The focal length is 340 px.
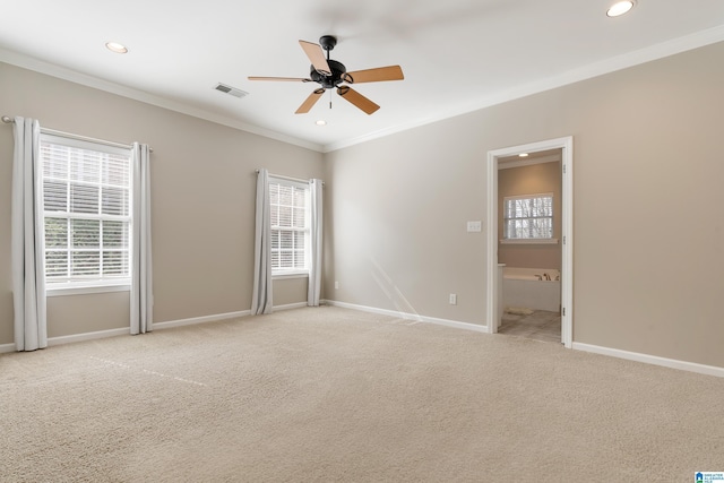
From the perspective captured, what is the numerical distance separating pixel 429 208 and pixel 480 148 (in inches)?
39.8

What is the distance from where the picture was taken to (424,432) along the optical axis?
6.37ft

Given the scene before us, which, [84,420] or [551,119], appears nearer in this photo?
[84,420]

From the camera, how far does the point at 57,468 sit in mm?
1602

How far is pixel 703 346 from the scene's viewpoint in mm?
2873

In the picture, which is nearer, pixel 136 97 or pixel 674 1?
pixel 674 1

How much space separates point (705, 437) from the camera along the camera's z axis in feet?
6.26

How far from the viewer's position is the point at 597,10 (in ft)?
8.51

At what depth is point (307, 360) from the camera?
317cm

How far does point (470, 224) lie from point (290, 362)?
271 centimetres

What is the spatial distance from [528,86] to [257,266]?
425 centimetres

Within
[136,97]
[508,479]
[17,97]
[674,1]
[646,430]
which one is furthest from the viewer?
[136,97]

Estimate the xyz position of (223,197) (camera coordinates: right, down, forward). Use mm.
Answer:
(-1976, -629, 4871)

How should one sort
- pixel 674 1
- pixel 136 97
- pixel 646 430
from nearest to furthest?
pixel 646 430, pixel 674 1, pixel 136 97

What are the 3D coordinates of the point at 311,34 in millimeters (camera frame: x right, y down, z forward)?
(-433, -1781, 2939)

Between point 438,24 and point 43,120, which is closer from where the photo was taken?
point 438,24

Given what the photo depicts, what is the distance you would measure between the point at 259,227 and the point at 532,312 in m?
4.51

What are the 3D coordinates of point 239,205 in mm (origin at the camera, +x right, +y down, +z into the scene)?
(-1816, -536, 5055)

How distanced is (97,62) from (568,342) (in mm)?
5575

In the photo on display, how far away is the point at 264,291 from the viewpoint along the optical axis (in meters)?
5.21

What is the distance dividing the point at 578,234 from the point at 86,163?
211 inches

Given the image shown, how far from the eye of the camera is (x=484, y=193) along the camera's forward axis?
4219mm

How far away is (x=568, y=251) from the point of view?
3555 mm
